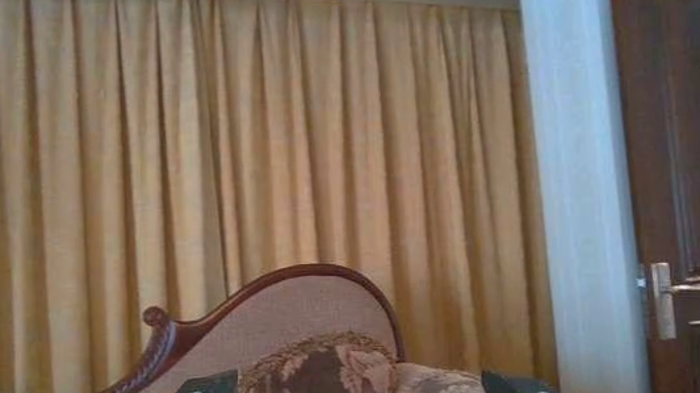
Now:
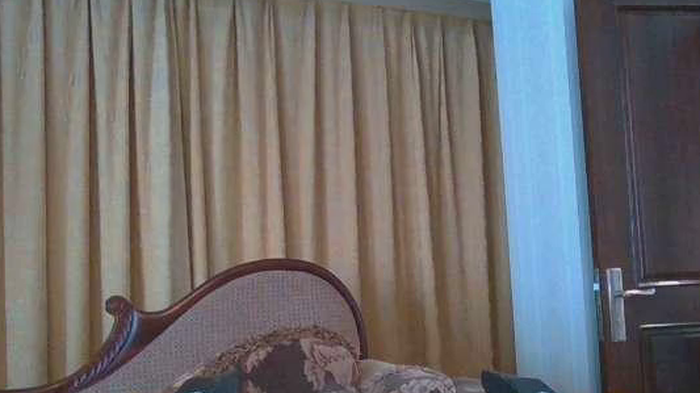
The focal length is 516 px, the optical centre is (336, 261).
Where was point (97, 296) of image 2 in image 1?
[136, 307]
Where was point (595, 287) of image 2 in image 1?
[640, 283]
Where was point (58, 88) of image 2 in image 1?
[90, 103]
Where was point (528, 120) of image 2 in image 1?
[563, 111]
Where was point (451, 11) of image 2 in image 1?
[477, 2]
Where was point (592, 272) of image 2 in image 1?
[637, 268]
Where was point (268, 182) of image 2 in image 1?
[298, 185]
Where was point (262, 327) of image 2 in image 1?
[297, 335]
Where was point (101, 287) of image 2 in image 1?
[139, 298]
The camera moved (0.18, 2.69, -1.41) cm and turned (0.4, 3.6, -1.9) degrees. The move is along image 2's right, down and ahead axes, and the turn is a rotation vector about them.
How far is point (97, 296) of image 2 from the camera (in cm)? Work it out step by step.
Match in image 1: (136, 307)
Lens distortion: small
With the camera's turn undone = (136, 307) rotated by (-0.4, -3.6, 1.9) degrees = (96, 305)
Disparity in y = 305 - 296 = 9 px, too small to triangulate
Estimated depth ≈ 206.8 cm
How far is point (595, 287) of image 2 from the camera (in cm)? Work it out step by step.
Match in image 1: (640, 283)
Lens distortion: small
With the camera's turn undone = (640, 283) rotated by (-0.4, -3.6, 1.9) degrees = (597, 295)
Disparity in y = 295 - 287 = 8 px, too small to triangulate
Estimated depth ≈ 168.6 cm
